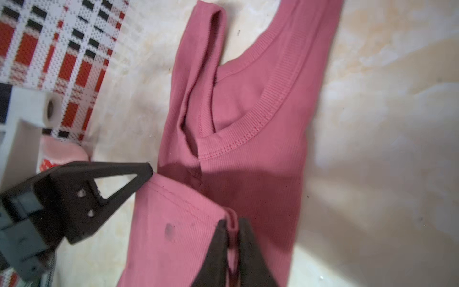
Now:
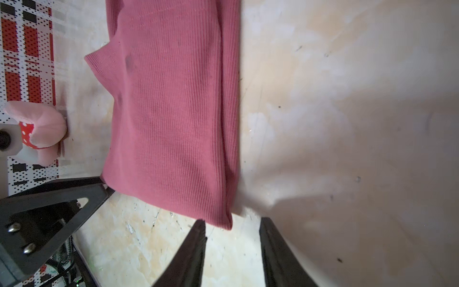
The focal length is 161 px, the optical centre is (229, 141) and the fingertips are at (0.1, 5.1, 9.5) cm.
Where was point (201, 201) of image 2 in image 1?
out of view
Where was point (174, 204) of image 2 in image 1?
out of view
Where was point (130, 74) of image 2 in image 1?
[168, 242]
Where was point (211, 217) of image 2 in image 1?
out of view
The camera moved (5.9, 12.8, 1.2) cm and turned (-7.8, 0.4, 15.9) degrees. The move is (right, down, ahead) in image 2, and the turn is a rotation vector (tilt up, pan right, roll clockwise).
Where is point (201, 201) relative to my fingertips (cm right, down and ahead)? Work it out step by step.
Match in image 1: out of view, so can't triangulate
Estimated depth ~ 11.5 cm
Right of the camera ~ -2.0 cm
Down from the camera ~ 4.0 cm
From the fingertips = (right, down, depth) - fingertips = (-2.0, 4.0, 11.5) - (0.1, 5.1, 9.5) = (-2.1, -1.1, 2.0) cm
Between the fingers? no
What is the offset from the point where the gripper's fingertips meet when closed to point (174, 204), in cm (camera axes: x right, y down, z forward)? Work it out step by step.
Match in image 1: out of view, so can't triangulate
Estimated depth ~ 12.6 cm
Right of the camera ~ -4.4 cm
Down from the camera ~ 4.6 cm
From the fingertips = (right, down, depth) - fingertips = (-4.4, 4.6, 12.6) - (0.1, 5.1, 9.5) = (-4.5, -0.5, 3.1) cm
Between the fingers? no
